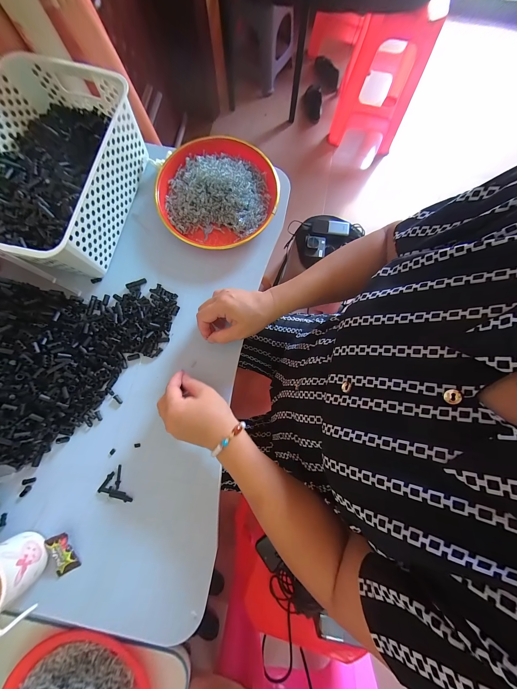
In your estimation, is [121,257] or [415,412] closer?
[415,412]

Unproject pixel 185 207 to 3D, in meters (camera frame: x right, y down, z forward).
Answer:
(-0.131, -0.248, 0.424)

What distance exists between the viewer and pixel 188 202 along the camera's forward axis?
0.421 meters

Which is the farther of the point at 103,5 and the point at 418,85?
the point at 418,85

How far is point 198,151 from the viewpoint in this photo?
0.449 meters

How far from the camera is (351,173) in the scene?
4.808ft

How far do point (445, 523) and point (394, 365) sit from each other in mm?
118

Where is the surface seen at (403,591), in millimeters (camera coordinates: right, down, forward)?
(110, 188, 178)

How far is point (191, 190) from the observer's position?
41.3 centimetres

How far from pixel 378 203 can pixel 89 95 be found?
1961 millimetres

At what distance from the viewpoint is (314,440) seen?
12.28 inches

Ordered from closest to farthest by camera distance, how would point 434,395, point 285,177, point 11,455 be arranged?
point 434,395
point 11,455
point 285,177

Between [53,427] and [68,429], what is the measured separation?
0.80 inches

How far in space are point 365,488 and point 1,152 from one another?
0.690 m

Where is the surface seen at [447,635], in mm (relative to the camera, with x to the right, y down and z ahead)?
(118, 182, 146)

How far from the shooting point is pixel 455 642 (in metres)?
0.142

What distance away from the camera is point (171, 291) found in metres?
0.421

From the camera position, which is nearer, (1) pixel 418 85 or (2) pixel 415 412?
(2) pixel 415 412

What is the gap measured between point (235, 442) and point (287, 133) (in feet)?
5.735

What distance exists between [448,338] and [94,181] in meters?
0.487

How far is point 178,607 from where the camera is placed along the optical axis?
0.333 meters

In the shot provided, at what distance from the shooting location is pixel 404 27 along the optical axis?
2.903ft

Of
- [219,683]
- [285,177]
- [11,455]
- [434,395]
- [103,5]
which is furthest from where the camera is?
[103,5]
